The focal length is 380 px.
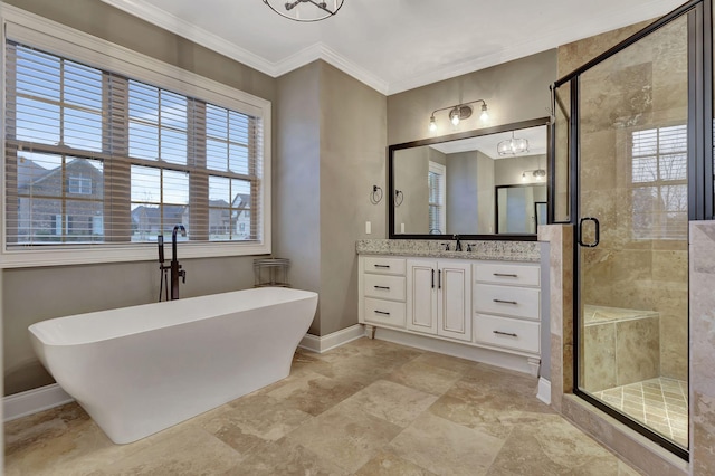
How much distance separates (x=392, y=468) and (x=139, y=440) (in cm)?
134

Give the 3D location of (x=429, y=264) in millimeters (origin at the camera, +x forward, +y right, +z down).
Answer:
(3336, 625, 228)

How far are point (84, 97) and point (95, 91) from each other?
9 centimetres

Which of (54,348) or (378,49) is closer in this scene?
(54,348)

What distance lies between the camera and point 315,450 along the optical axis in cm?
196

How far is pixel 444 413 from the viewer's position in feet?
7.56

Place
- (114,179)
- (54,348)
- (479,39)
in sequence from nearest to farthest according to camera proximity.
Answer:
(54,348) < (114,179) < (479,39)

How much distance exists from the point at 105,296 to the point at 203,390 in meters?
1.00

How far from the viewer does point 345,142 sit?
364 centimetres

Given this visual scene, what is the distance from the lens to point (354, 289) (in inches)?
149

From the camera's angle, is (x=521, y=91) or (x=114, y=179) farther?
(x=521, y=91)

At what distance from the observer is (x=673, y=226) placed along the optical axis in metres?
2.27

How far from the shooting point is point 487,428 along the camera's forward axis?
7.04ft

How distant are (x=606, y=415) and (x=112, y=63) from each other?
372cm

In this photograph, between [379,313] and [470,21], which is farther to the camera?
[379,313]

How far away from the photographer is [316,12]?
112 inches

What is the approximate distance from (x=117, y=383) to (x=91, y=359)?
21 centimetres

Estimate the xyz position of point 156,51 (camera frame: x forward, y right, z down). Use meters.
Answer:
(2.87, -1.50, -1.39)

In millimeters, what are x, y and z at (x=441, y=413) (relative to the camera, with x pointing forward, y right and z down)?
(2303, 505, 1053)

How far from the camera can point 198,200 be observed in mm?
3221

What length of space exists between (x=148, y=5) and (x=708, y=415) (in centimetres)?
390

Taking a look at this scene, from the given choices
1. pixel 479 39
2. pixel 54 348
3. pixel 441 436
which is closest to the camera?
pixel 54 348

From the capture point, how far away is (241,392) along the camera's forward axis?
99.0 inches
